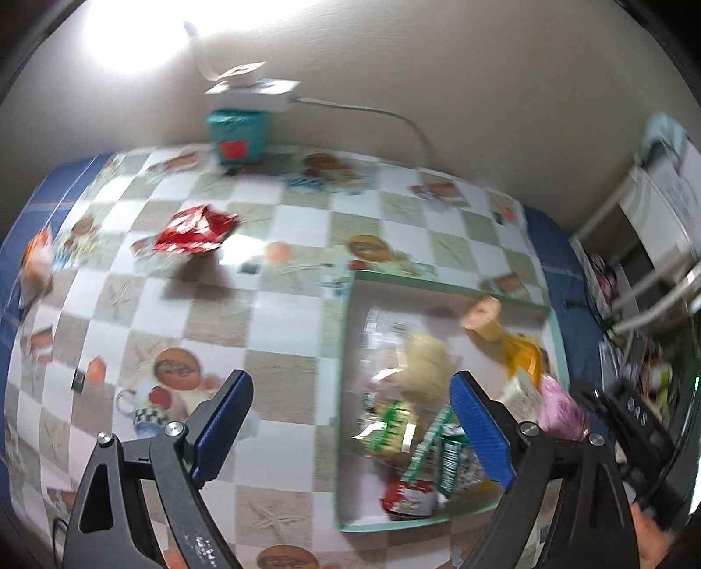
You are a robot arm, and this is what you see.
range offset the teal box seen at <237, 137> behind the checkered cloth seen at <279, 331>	0.049 meters
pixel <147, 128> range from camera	0.307 meters
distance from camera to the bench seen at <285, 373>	0.230 meters
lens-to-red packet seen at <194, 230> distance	0.229 meters
